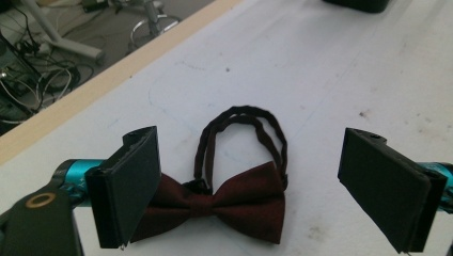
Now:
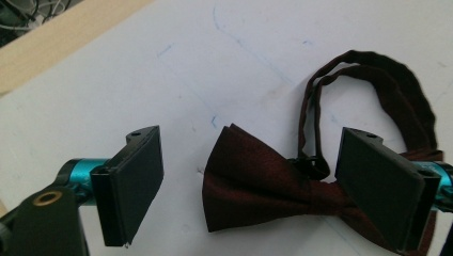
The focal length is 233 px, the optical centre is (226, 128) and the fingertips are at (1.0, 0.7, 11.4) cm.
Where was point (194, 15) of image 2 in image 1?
[136, 97]
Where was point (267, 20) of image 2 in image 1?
[185, 94]
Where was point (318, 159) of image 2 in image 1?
[201, 180]
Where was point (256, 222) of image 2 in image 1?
[165, 230]
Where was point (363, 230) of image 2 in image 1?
[239, 226]
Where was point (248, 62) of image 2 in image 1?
[169, 123]
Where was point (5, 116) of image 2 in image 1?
out of view
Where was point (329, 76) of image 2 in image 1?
[220, 124]
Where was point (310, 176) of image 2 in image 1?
[194, 191]
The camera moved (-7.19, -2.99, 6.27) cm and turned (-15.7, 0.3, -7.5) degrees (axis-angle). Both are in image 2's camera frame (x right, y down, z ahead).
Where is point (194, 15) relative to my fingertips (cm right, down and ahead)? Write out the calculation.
Match in image 1: (136, 97)
Lens distortion: small
With the camera's turn undone = (136, 97) rotated by (15.7, -0.3, 7.5) degrees = (136, 15)
Shift in x = 136 - 194 = -58 px
Pixels from centre = 136 - 226 = -90 px
Depth = (focal length * move right - pixels from centre * move ahead) / shift = (233 * (-7.19) - (-90) * 6.27) / (-58) = (-1675.27 - (-564.3)) / (-58) = -1110.97 / (-58) = 19.2 cm
Right of the camera = (x - centre x) * depth / focal length = (194 - 226) * 19.2 / 233 = -2.6 cm
Down from the camera = (y - centre y) * depth / focal length = (15 - 128) * 19.2 / 233 = -9.3 cm
From the fingertips = (right, down, depth) - fingertips = (-2.6, -9.3, 19.2) - (1.0, 0.7, 11.4) = (-3.6, -10.0, 7.8) cm
Between the fingers? no
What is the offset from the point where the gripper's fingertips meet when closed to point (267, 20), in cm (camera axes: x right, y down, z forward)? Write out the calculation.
Match in image 1: (185, 94)
Lens distortion: small
With the camera's turn undone = (185, 94) rotated by (15.7, -0.3, 7.5) degrees = (190, 19)
Shift in x = 190 - 267 = -77 px
Pixels from centre = 190 - 226 = -36 px
Depth = (focal length * move right - pixels from centre * move ahead) / shift = (233 * (-7.19) - (-36) * 6.27) / (-77) = (-1675.27 - (-225.72)) / (-77) = -1449.55 / (-77) = 18.8 cm
Right of the camera = (x - centre x) * depth / focal length = (267 - 226) * 18.8 / 233 = 3.3 cm
Down from the camera = (y - centre y) * depth / focal length = (20 - 128) * 18.8 / 233 = -8.7 cm
From the fingertips = (right, down, depth) - fingertips = (3.3, -8.7, 18.8) - (1.0, 0.7, 11.4) = (2.3, -9.4, 7.4) cm
Between the fingers? no
